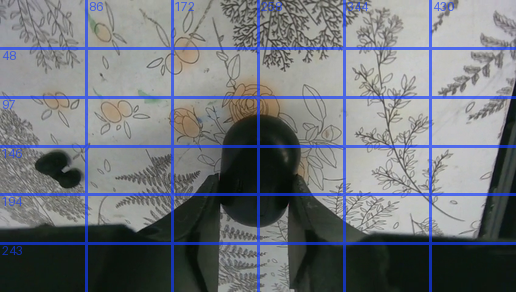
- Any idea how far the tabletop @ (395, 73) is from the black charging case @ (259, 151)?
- 7.1 cm
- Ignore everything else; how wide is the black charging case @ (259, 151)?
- 3.7 cm
